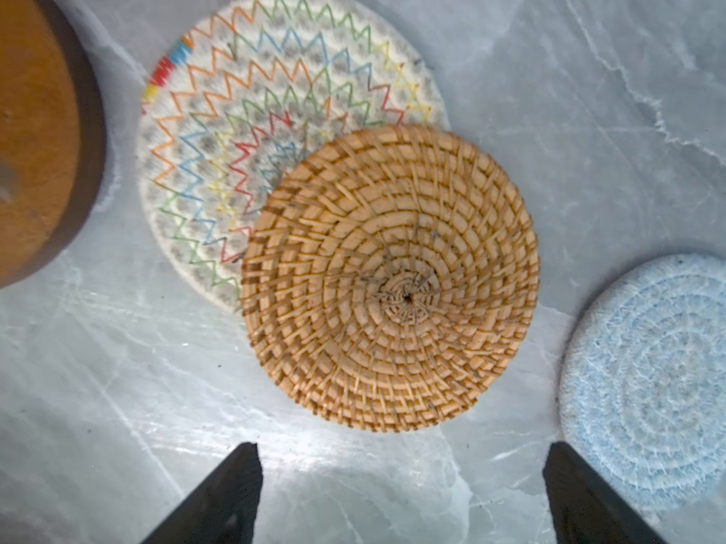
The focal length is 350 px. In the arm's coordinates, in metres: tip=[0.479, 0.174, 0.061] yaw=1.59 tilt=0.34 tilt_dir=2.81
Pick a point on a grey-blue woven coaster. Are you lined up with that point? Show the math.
Grey-blue woven coaster: pixel (666, 381)
Going straight down, the gripper lands at: (393, 391)
Error right in the picture ≈ 0.119 m
Error up in the picture ≈ -0.006 m (measured in the arm's xy plane; from this camera angle, the point appears above the landing spot)
Picture right, in the arm's axes = (cos(yaw), sin(yaw)) = (cos(1.59), sin(1.59)) = (-0.019, 1.000)
Picture up, in the arm's axes = (-sin(yaw), cos(yaw)) = (-1.000, -0.019)
Move = error right · picture right + error up · picture up = 0.119 · (-0.019, 1.000) + (-0.006) · (-1.000, -0.019) = (0.004, 0.119) m
Target = tip + move = (0.479, 0.174) + (0.004, 0.119) = (0.483, 0.293) m
Distance to move = √(0.004² + 0.119²) = 0.119 m
Lined up (within 0.02 m)? 0.119 ≥ 0.02, so no
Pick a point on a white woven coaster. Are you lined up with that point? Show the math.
White woven coaster: pixel (225, 140)
Going straight down, the gripper lands at: (393, 391)
Error right in the picture ≈ -0.054 m
Error up in the picture ≈ 0.084 m
Picture right, in the arm's axes = (cos(yaw), sin(yaw)) = (cos(1.59), sin(1.59)) = (-0.019, 1.000)
Picture up, in the arm's axes = (-sin(yaw), cos(yaw)) = (-1.000, -0.019)
Move = error right · picture right + error up · picture up = -0.054 · (-0.019, 1.000) + 0.084 · (-1.000, -0.019) = (-0.083, -0.056) m
Target = tip + move = (0.479, 0.174) + (-0.083, -0.056) = (0.396, 0.118) m
Distance to move = √((-0.083)² + (-0.056)²) = 0.100 m
Lined up (within 0.02 m)? 0.100 ≥ 0.02, so no
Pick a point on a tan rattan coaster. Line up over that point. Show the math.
Tan rattan coaster: pixel (391, 279)
Going straight down, the gripper lands at: (393, 391)
Error right in the picture ≈ 0.000 m
Error up in the picture ≈ 0.040 m
Picture right, in the arm's axes = (cos(yaw), sin(yaw)) = (cos(1.59), sin(1.59)) = (-0.019, 1.000)
Picture up, in the arm's axes = (-sin(yaw), cos(yaw)) = (-1.000, -0.019)
Move = error right · picture right + error up · picture up = 0.000 · (-0.019, 1.000) + 0.040 · (-1.000, -0.019) = (-0.040, -0.001) m
Target = tip + move = (0.479, 0.174) + (-0.040, -0.001) = (0.439, 0.173) m
Distance to move = √((-0.040)² + (-0.001)²) = 0.040 m
Lined up to begin with (within 0.02 m)? 0.040 ≥ 0.02, so no
